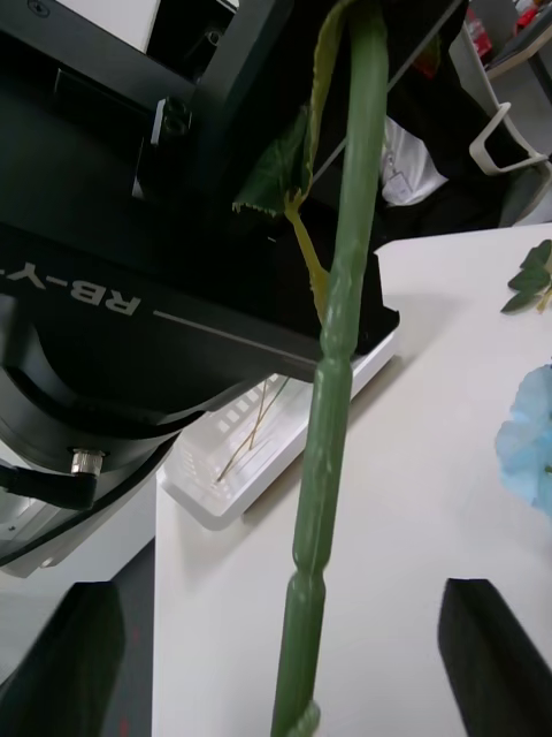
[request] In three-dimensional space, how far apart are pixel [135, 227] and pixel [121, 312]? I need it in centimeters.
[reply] 1.9 centimeters.
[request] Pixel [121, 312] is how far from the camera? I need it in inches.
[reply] 3.9 inches.
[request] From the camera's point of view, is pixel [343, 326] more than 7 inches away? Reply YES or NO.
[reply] NO.
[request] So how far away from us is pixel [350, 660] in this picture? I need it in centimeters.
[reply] 33.6 centimeters.
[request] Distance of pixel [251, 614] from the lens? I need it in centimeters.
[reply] 44.8 centimeters.
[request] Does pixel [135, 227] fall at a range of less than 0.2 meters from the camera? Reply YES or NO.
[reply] YES.
